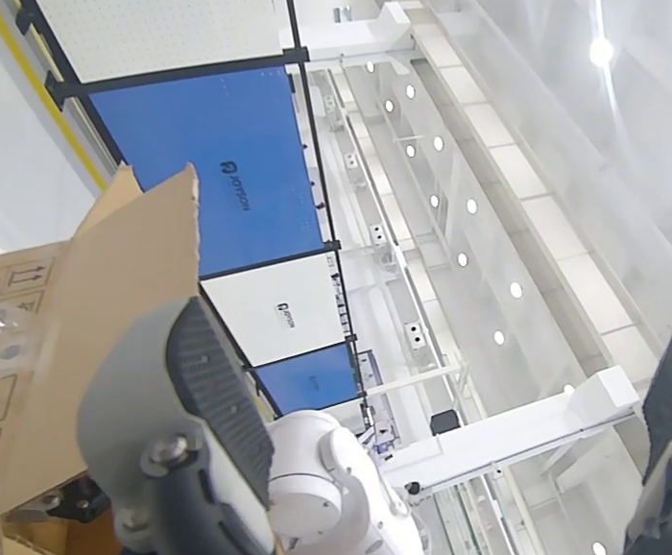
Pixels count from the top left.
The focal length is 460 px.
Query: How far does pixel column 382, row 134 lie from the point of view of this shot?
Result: The distance from the camera to pixel column 382, row 134 is 8.58 m.
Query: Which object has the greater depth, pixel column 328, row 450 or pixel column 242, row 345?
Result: Seen from the camera, of pixel column 328, row 450 and pixel column 242, row 345 the further one is pixel column 242, row 345.
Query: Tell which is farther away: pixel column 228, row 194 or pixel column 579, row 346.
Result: Between pixel column 228, row 194 and pixel column 579, row 346, the one lying at greater depth is pixel column 579, row 346.
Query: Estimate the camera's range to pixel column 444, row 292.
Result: Pixel column 444, row 292 sits 7.52 m from the camera.
